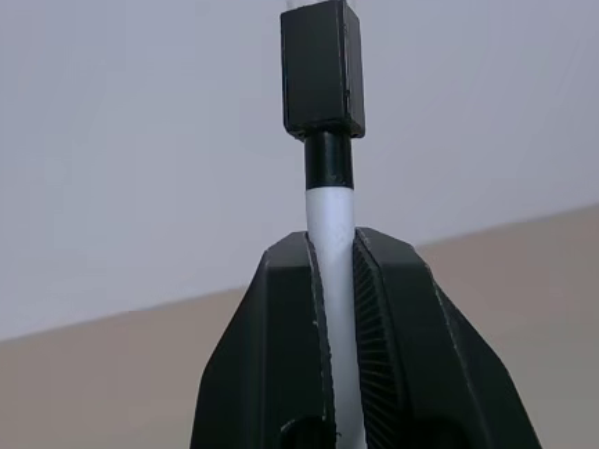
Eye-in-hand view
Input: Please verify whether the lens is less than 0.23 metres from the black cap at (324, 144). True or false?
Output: True.
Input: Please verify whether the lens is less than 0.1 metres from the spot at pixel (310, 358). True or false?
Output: True.
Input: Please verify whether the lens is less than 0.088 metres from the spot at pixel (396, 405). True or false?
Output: True.
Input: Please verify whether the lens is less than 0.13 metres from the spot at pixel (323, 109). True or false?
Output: True.
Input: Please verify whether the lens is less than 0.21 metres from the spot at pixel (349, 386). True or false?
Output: True.
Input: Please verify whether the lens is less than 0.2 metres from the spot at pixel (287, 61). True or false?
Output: True.
